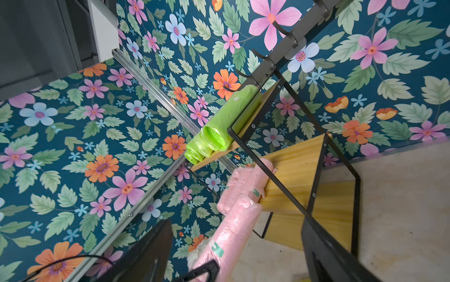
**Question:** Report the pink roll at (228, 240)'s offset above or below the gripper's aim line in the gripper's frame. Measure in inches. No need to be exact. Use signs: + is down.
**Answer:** 6

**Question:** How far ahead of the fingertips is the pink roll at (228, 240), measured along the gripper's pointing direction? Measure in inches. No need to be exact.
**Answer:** 3

